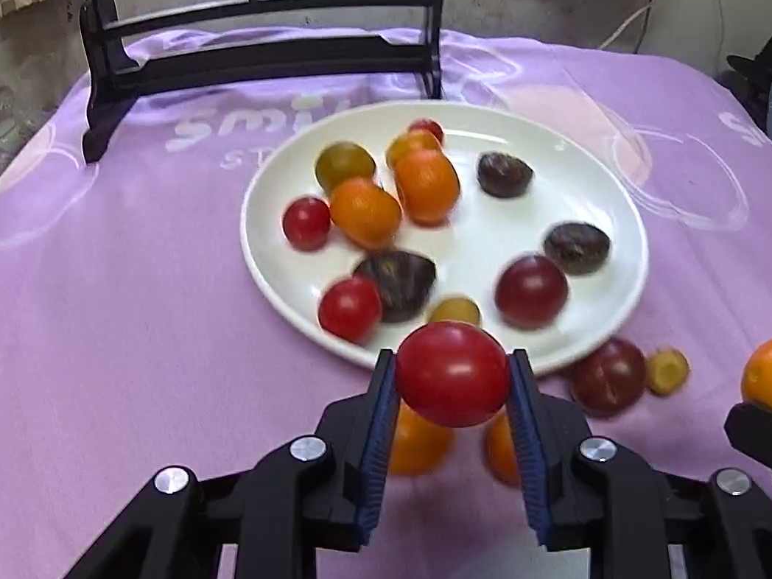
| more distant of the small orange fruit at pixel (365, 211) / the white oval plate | white oval plate |
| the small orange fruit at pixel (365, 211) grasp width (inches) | 1.8 |
